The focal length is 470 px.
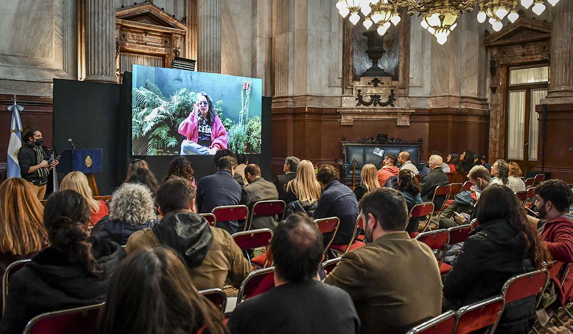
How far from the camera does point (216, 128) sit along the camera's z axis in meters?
9.91

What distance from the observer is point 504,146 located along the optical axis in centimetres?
1230

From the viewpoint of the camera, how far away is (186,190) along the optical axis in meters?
2.63

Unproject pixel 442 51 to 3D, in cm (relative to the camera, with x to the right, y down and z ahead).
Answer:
(395, -292, 1201)

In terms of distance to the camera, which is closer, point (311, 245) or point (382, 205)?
point (311, 245)

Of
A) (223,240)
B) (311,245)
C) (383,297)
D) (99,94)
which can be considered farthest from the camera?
(99,94)

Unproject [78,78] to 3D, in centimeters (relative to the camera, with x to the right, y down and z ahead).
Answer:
(-410, -174, 933)

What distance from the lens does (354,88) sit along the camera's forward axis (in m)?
12.2

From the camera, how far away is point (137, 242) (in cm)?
245

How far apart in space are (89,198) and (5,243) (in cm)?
137

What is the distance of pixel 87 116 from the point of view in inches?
333

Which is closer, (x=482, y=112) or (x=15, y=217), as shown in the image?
(x=15, y=217)

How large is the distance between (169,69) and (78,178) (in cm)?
553

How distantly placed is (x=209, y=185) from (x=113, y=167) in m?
4.91

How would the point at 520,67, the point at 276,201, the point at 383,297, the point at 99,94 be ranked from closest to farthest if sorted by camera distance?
1. the point at 383,297
2. the point at 276,201
3. the point at 99,94
4. the point at 520,67

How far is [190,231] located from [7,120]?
729 centimetres

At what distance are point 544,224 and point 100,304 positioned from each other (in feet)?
9.79

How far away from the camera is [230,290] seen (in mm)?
4445

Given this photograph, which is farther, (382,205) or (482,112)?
(482,112)

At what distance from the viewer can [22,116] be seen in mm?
8336

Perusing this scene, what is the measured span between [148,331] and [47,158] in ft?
24.7

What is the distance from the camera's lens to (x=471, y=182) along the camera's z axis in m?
6.94

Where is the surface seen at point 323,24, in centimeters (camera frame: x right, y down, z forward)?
(96, -366, 1217)
